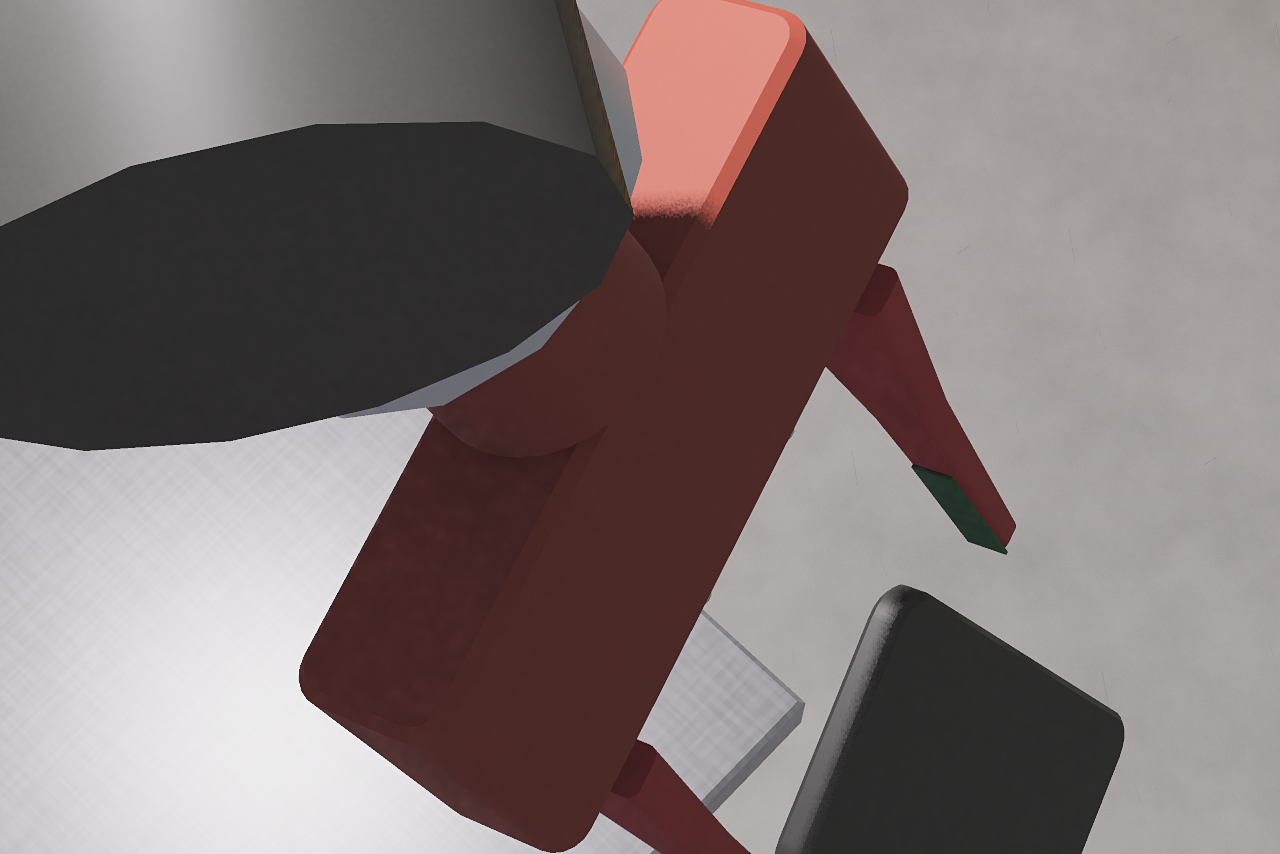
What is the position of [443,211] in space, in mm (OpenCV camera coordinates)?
(-25, -27, 406)

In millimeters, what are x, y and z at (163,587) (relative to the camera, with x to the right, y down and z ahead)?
(-161, 54, 1089)

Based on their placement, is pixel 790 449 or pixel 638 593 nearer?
pixel 638 593

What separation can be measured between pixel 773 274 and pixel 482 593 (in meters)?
0.081

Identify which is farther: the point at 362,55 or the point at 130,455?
the point at 130,455

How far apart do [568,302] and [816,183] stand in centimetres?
12.4

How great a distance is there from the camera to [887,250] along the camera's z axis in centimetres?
183.4

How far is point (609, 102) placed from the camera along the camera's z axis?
1.549 ft

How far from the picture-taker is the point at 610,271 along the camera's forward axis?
505 mm

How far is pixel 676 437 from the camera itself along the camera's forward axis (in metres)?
0.546

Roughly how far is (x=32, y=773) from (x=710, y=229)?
1.938 feet

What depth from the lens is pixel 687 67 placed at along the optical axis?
549mm

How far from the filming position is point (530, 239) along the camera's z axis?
422 millimetres

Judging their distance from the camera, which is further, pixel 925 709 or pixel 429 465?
pixel 925 709

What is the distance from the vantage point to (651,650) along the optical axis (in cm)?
55.9

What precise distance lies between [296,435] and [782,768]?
2.223 feet

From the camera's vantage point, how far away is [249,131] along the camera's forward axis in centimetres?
37.4

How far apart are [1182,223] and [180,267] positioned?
1488mm

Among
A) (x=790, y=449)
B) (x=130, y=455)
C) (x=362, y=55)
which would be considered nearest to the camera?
(x=362, y=55)

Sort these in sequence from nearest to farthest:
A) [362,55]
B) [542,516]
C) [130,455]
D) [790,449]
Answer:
[362,55], [542,516], [130,455], [790,449]

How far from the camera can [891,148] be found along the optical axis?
1.856 metres

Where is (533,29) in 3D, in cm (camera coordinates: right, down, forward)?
(-1.3, -5.0, 40.3)

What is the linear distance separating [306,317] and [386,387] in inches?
1.31
